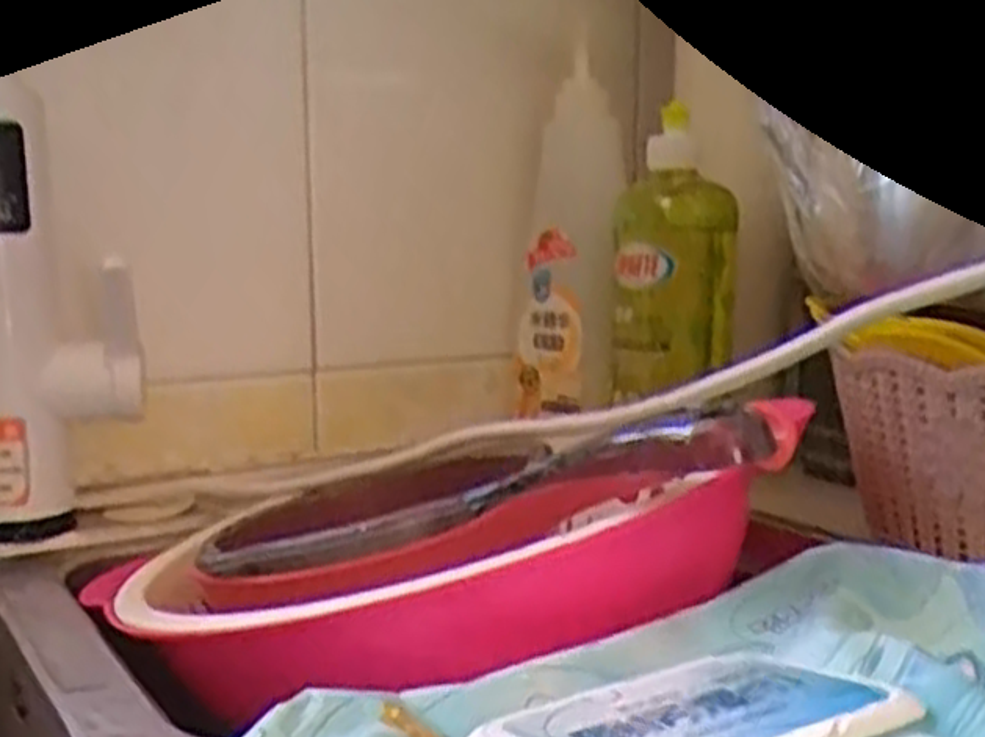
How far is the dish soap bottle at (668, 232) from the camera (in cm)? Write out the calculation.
Edge pixels: (675, 99), (669, 387)
Physical size ≈ 16.4 cm
Apparent size = sqrt((675 - 669)^2 + (387 - 99)^2) = 288 px
Focal length ≈ 1150 px
Depth = focal length * physical size / apparent size = 1150 * 16.4 / 288 = 65.5 cm
